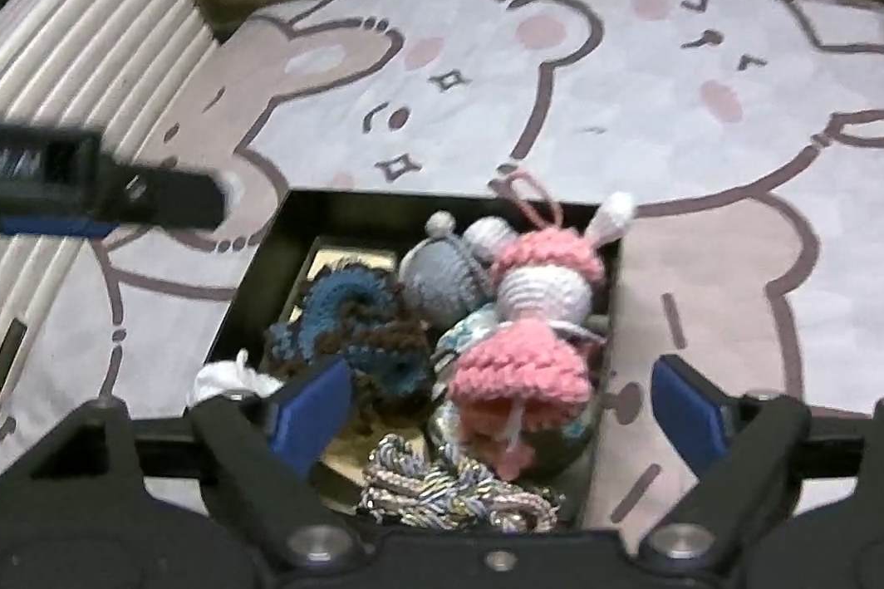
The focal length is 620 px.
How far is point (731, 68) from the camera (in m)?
0.46
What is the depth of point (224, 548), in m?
0.05
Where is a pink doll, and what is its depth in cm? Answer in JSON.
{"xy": [523, 380], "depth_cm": 23.4}
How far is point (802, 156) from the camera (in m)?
0.40
